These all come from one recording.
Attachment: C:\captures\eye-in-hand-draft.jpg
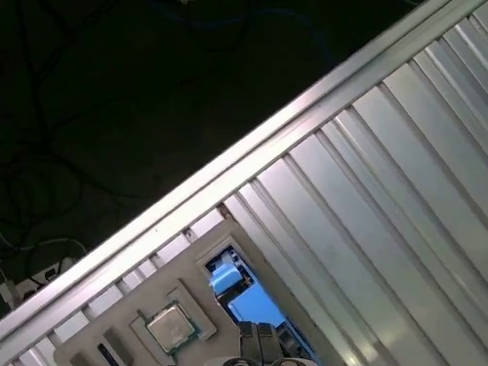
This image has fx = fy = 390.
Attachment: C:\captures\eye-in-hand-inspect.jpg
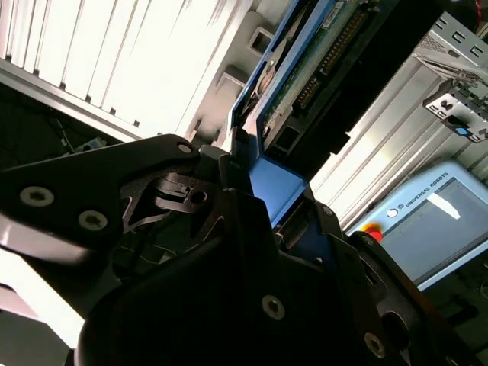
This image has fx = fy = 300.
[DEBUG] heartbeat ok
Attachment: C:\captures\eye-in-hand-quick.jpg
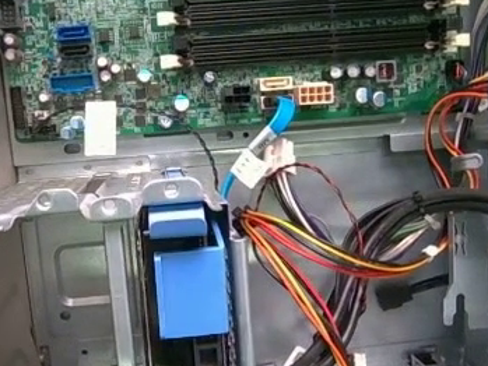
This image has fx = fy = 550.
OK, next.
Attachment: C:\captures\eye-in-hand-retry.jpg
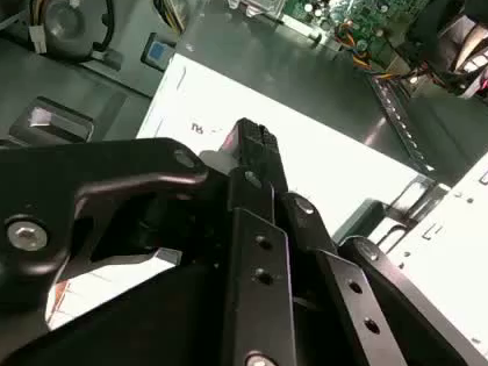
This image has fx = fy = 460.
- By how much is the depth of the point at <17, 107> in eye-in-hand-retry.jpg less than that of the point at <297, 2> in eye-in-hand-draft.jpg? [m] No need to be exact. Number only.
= 0.97
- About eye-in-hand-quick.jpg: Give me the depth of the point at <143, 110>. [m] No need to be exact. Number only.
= 0.29
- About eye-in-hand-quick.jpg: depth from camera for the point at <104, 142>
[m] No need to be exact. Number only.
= 0.23
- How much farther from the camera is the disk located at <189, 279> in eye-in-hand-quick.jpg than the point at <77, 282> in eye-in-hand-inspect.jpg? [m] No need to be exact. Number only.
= 0.10
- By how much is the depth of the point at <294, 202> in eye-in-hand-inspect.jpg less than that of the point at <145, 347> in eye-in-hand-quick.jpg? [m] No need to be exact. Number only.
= 0.03
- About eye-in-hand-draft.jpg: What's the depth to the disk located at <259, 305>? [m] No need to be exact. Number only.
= 0.21
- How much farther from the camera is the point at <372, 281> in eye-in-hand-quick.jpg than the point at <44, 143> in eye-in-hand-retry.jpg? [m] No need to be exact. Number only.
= 0.12
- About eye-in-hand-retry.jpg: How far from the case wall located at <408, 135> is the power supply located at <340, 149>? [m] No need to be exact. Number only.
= 0.07
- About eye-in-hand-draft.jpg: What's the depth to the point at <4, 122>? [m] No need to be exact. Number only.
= 1.16
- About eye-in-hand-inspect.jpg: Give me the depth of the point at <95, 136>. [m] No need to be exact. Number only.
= 1.35
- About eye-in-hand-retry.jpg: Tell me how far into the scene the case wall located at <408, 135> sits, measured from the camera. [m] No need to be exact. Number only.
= 0.26
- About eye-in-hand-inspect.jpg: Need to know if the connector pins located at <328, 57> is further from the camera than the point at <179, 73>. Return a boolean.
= False
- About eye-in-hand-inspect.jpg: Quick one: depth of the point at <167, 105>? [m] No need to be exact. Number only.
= 0.46
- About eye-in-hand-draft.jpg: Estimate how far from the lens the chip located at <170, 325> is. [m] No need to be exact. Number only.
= 0.34
